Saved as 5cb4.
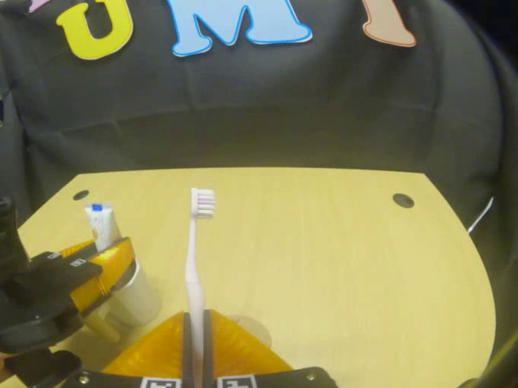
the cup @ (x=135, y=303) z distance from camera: 0.215 m
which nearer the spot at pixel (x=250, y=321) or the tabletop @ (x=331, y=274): The spot at pixel (x=250, y=321)
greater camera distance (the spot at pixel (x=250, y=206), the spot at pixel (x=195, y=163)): The spot at pixel (x=195, y=163)
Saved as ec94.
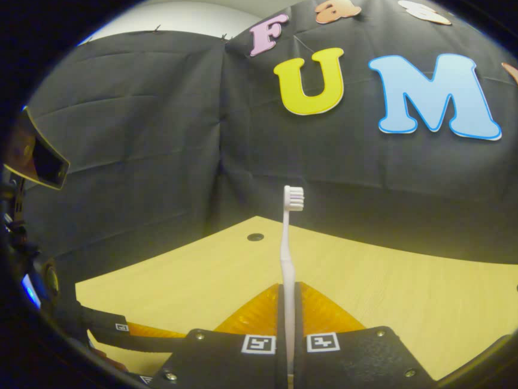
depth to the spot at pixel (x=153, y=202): 0.810 m
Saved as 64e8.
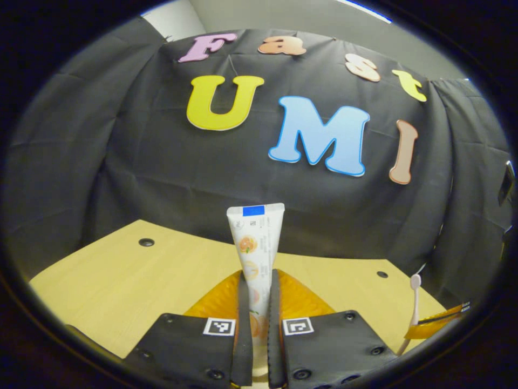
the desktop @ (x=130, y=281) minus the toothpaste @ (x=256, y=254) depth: 0.183 m
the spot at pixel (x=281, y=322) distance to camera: 0.061 m
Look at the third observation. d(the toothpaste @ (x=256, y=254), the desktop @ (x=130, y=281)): 0.413 m
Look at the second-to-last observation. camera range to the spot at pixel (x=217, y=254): 0.489 m
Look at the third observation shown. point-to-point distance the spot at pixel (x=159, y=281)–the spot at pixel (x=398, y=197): 0.945 m
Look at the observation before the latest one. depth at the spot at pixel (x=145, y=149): 0.755 m
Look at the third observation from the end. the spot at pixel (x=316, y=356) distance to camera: 0.214 m
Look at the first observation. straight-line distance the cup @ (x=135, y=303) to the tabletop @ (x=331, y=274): 0.264 m
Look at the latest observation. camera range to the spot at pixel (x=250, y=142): 0.653 m
